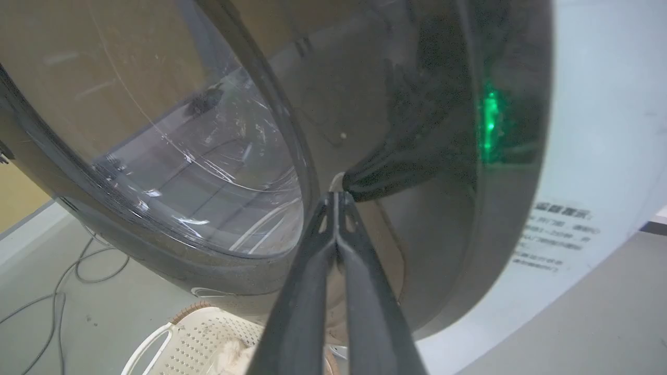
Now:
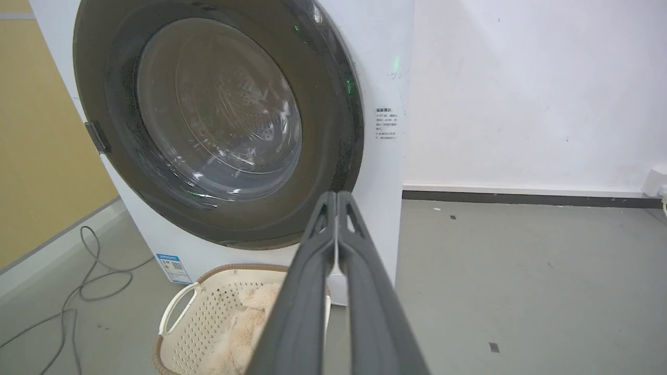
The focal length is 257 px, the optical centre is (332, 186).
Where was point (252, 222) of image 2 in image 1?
[230, 289]
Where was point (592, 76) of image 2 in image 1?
out of view
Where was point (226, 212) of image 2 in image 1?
[192, 263]
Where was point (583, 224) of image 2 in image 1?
out of view
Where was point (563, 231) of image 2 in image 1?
out of view
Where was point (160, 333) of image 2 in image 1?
out of view
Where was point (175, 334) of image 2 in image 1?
out of view
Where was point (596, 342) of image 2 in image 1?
out of view
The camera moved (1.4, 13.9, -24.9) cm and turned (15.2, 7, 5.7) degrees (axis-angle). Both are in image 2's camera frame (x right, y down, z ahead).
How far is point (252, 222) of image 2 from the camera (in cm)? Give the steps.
In image 1: (230, 289)
Lens distortion: small
Without the rotation = (230, 289) rotated by (-15.2, -7, -5.7) degrees = (187, 405)
Parallax in y = 405 - 222 = 183 px
Pixels from centre = 405 - 186 = 219 px
Depth = (focal length · move down - pixels from centre · move ahead) / parallax = (257 · 13.9 - 219 · (-24.9)) / 183 = (3572.3 - (-5453.1)) / 183 = 9025.4 / 183 = 49.3 cm
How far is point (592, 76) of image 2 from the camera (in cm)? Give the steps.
In image 1: out of view, so can't triangulate
Estimated depth ≈ 70.2 cm
